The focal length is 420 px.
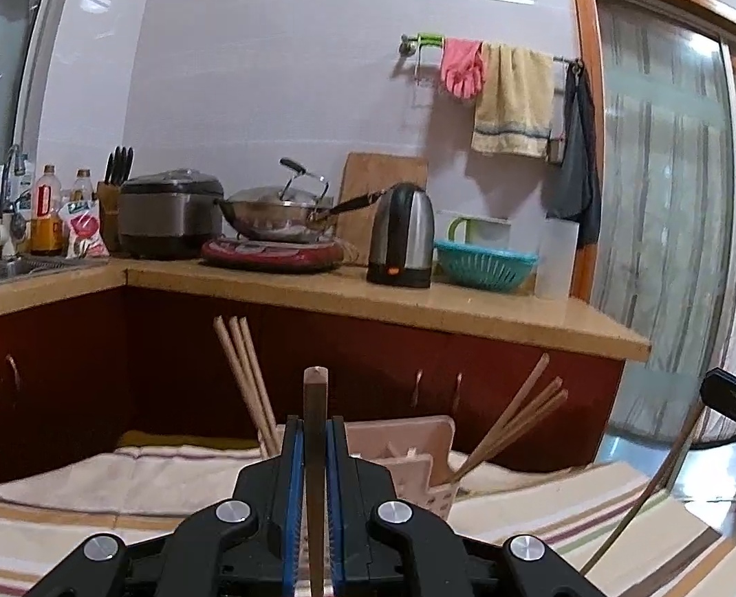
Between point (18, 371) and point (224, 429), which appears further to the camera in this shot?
point (224, 429)

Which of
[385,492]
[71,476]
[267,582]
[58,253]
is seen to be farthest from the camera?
[58,253]

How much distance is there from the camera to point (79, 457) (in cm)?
71.6

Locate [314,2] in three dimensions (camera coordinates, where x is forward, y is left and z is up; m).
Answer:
(1.221, 0.150, 1.048)

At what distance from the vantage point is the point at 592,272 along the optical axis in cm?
118.4

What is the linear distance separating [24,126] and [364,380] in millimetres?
1397

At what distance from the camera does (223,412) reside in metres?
0.87

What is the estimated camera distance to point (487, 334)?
0.73 metres

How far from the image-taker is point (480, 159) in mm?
1228

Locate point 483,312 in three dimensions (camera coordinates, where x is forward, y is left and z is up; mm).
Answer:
(758, -213, -23)

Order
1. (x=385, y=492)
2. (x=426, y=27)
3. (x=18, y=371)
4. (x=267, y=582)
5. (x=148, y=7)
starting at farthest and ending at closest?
(x=148, y=7) > (x=426, y=27) > (x=18, y=371) > (x=385, y=492) > (x=267, y=582)

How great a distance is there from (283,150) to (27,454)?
3.771 ft

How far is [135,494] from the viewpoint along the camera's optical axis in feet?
1.35

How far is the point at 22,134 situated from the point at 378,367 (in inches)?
54.97

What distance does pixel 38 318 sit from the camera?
61.1cm

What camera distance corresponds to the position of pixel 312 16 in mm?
1234

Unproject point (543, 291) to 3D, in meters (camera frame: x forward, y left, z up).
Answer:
(1.067, -0.471, 0.023)

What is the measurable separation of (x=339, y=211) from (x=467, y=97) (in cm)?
53.8

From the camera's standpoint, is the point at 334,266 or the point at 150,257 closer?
the point at 150,257

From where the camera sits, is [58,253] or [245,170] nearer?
[58,253]

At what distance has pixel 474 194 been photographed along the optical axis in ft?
4.09

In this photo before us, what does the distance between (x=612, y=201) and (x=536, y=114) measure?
1.707ft

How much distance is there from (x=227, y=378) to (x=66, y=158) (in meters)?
1.05
